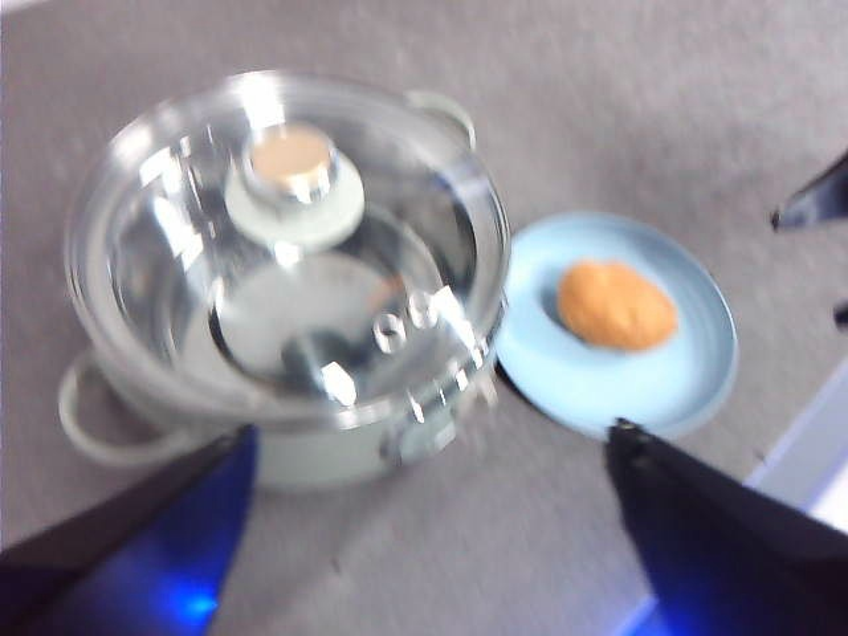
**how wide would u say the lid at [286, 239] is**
240 mm

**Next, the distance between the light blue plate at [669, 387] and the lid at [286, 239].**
318 mm

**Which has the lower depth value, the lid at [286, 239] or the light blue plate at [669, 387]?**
the lid

